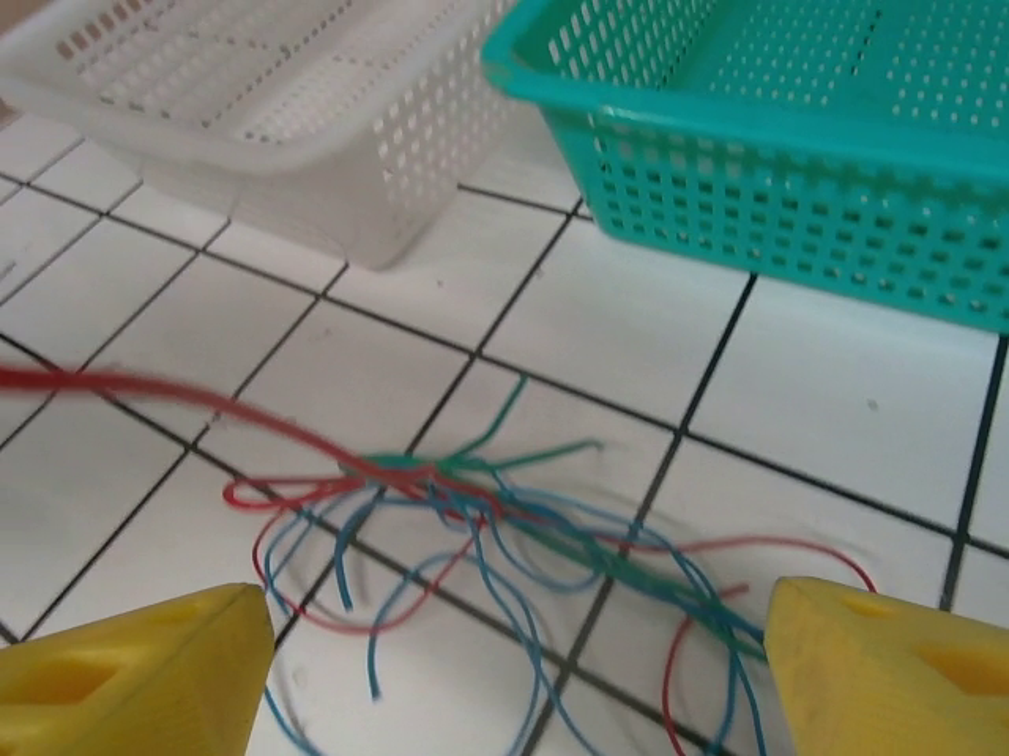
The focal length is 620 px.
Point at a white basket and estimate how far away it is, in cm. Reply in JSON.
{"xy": [226, 87], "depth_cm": 43.3}
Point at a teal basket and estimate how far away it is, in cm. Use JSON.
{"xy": [814, 142], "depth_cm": 18.1}
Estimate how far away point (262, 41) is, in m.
0.446
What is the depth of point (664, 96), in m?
0.202
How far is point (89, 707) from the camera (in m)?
0.060
